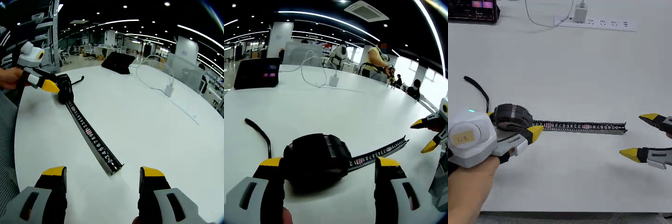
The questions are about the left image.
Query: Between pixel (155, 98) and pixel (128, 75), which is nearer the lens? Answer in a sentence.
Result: Out of pixel (128, 75) and pixel (155, 98), closest to the camera is pixel (155, 98).
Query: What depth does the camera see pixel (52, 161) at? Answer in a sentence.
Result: The scene depth at pixel (52, 161) is 5.8 inches.
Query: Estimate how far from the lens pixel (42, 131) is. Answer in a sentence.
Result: In this image, the depth of pixel (42, 131) is roughly 7.8 inches.
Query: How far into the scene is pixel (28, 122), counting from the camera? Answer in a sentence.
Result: Pixel (28, 122) appears at a camera distance of 8.3 inches.
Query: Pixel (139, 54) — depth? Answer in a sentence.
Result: The camera sees pixel (139, 54) at a depth of 188.2 inches.
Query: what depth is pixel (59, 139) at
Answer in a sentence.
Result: Pixel (59, 139) appears at a camera distance of 7.5 inches.
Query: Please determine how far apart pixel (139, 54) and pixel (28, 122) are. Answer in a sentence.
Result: From pixel (139, 54) to pixel (28, 122) it is 232.5 inches.
